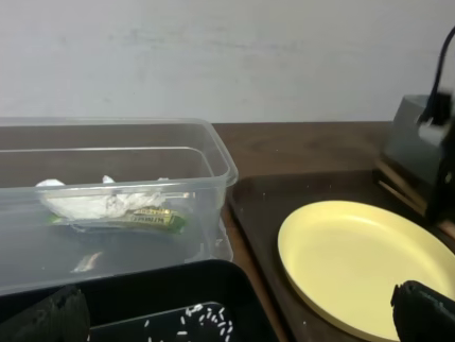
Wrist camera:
[request] Looking down from my wrist, is the pale-yellow plate at (354, 249) off to my left?
[reply] No
[request] What is the projected distance from the fingertips to the pale-yellow plate at (354, 249) along the approach direction, in cm?
[reply] 22.8 cm
